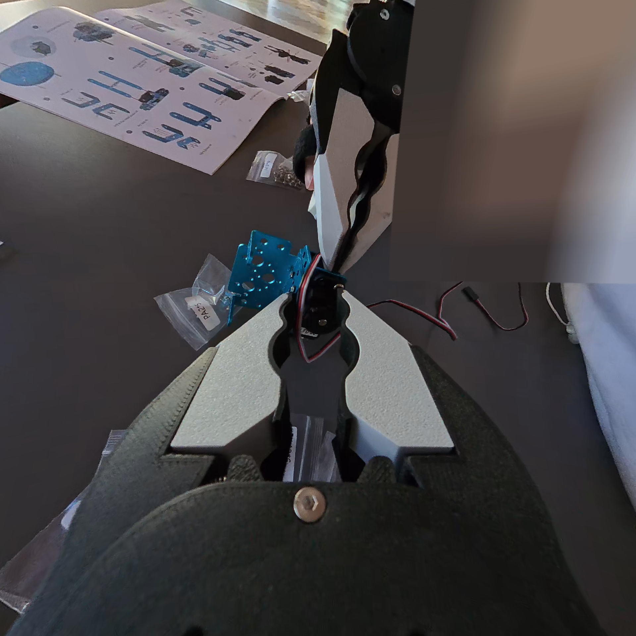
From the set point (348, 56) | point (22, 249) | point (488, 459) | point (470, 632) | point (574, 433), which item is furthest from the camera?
point (574, 433)

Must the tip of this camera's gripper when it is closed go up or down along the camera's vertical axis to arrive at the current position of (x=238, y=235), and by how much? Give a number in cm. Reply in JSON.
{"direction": "up", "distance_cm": 5.6}

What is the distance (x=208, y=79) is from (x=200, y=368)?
1.310 ft

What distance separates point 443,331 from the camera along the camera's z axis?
8.76 inches

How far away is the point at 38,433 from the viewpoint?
13.2 cm

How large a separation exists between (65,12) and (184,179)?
1.011 feet

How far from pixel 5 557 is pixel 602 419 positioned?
356mm

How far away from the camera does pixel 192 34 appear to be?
0.41 m

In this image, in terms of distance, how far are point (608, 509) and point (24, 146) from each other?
0.52 metres

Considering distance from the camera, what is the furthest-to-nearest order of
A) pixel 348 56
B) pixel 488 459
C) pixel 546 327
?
1. pixel 546 327
2. pixel 348 56
3. pixel 488 459

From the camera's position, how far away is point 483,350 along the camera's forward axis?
8.70 inches

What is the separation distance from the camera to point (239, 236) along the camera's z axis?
226mm

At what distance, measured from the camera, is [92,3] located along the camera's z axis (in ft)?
1.28

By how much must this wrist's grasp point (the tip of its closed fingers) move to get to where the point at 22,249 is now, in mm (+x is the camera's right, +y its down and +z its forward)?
(-197, -32, 26)

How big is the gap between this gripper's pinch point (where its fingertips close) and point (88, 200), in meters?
0.21

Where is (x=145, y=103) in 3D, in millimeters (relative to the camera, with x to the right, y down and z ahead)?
(-185, -231, 287)

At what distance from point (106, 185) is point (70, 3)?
0.40m

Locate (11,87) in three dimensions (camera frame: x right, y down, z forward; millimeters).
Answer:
(-297, -224, 259)

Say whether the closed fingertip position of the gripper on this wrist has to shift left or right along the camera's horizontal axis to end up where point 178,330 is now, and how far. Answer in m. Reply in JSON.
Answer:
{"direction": "left", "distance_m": 0.089}

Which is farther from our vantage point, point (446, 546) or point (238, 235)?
point (238, 235)

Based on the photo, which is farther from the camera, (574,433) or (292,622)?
(574,433)

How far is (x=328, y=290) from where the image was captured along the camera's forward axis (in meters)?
0.15

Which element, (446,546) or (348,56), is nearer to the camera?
(446,546)

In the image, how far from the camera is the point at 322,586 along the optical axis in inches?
1.61

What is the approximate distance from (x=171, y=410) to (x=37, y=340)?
14.6 centimetres

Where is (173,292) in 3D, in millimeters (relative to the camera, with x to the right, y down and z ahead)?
(-99, -18, 183)

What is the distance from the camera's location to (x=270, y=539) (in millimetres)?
46
